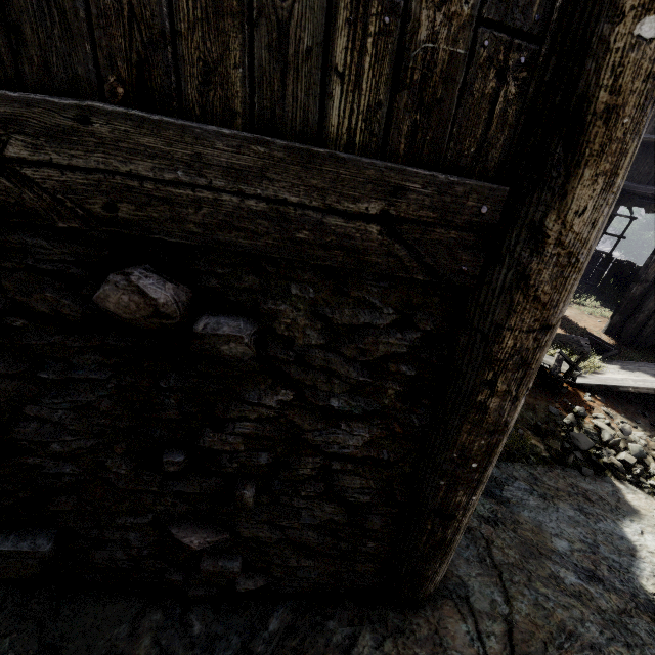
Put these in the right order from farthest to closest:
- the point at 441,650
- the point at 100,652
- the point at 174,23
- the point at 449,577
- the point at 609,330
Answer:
the point at 609,330, the point at 449,577, the point at 441,650, the point at 100,652, the point at 174,23

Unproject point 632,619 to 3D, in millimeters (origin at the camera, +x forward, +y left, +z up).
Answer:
(2641, -2463, -2356)

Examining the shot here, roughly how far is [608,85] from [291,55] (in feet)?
3.37

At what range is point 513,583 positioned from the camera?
2732 millimetres

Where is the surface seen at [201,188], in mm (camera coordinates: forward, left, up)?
(1183, 456, 501)

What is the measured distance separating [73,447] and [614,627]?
4.06 m

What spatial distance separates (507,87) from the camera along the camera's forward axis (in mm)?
1136

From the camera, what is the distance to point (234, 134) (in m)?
1.11

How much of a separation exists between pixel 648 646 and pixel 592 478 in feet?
6.01

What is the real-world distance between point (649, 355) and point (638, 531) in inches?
192

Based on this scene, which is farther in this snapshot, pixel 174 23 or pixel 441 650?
pixel 441 650

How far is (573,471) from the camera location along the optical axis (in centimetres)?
410

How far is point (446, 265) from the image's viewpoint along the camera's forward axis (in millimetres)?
1372

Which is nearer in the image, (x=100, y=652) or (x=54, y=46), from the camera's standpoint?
(x=54, y=46)

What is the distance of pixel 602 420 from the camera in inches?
188

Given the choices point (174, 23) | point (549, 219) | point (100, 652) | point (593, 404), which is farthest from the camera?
point (593, 404)

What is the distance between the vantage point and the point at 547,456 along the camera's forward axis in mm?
4188

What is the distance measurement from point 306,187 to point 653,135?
9.15m

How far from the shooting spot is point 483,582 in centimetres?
271

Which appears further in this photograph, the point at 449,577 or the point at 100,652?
the point at 449,577

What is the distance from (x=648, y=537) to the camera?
338 centimetres

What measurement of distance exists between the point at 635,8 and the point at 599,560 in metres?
4.07

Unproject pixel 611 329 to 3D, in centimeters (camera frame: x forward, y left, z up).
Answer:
(743, -644, -3)
